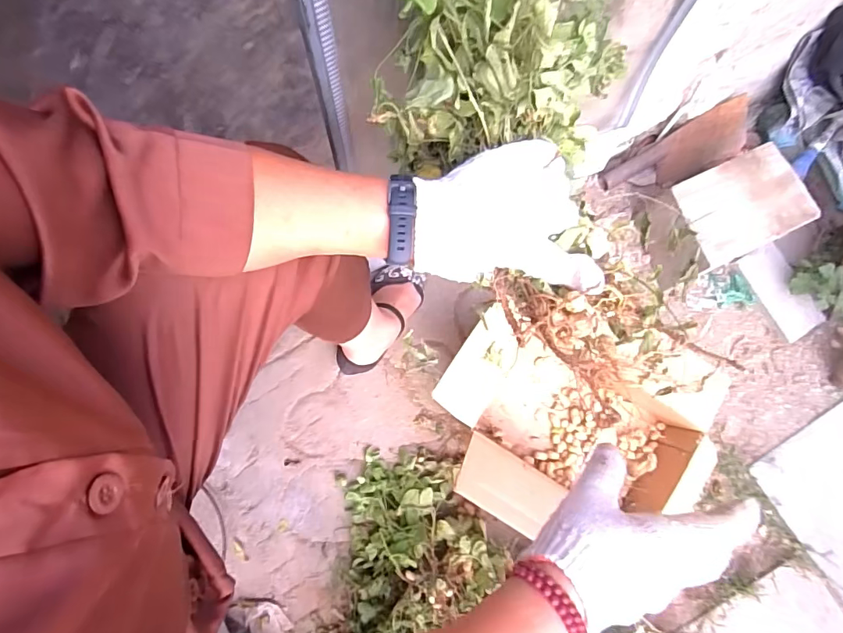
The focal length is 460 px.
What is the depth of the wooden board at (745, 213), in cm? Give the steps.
Opposite edges: (690, 229), (798, 176)
Real span ≈ 21.2 cm
Apparent span = √((798 − 690)² + (229 − 176)²) = 120 px
Depth = focal length × real span / apparent span = 460 × 21.2 / 120 = 81.3 cm
